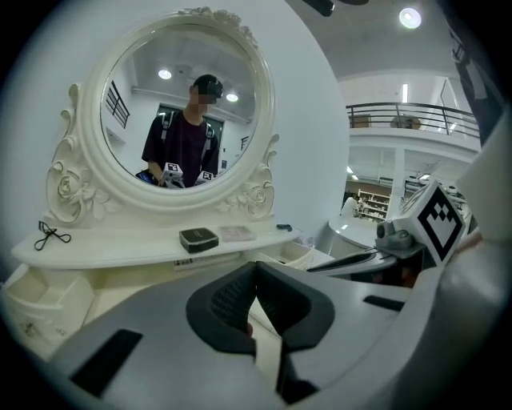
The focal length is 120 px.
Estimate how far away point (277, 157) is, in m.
0.47
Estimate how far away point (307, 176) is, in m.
0.65
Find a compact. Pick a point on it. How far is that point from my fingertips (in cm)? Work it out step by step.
Where the fingertips would meet: at (263, 259), depth ≈ 11.0 cm
Compact: at (198, 239), depth ≈ 21.3 cm
Forward = object depth - fingertip depth = 21.3 - 11.0 = 10.3 cm
Right of the fingertips ≈ -11.7 cm
Down from the fingertips ≈ 1.4 cm
Distance = √(forward² + right² + down²) = √(10.3² + (-11.7)² + 1.4²) = 15.7 cm
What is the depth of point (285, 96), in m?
0.41
